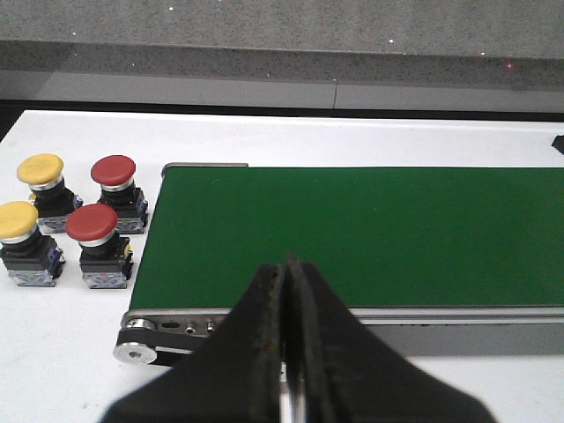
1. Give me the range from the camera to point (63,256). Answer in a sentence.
The distance between the camera and point (63,256) comes out to 16.0 inches.
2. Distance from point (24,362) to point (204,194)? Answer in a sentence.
The actual distance between point (204,194) and point (24,362) is close to 7.4 inches.
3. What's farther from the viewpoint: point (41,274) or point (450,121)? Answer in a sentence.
As for point (41,274) and point (450,121), the farther away is point (450,121).
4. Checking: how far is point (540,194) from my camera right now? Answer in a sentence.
The distance between the camera and point (540,194) comes out to 15.3 inches.
